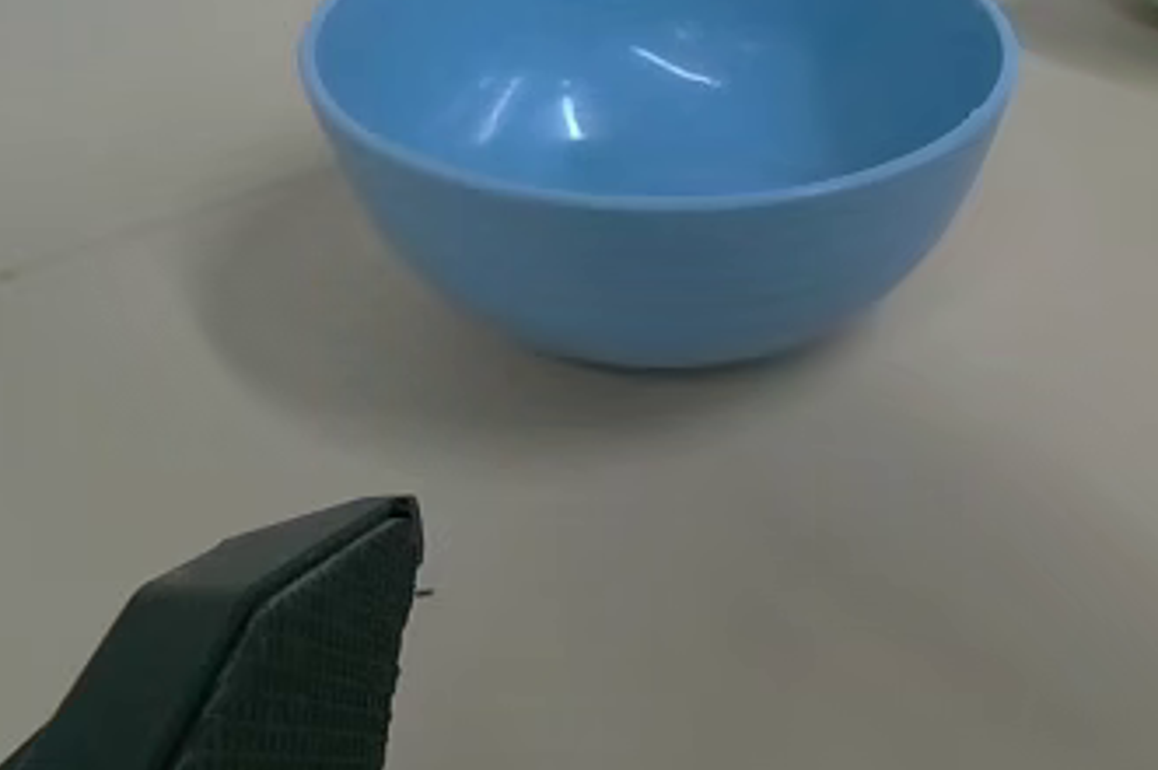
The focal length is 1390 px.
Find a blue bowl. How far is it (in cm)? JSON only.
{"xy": [655, 117], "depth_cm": 31.7}
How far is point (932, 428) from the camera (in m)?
0.252
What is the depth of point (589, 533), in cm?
22.8
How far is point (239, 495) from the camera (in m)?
0.236
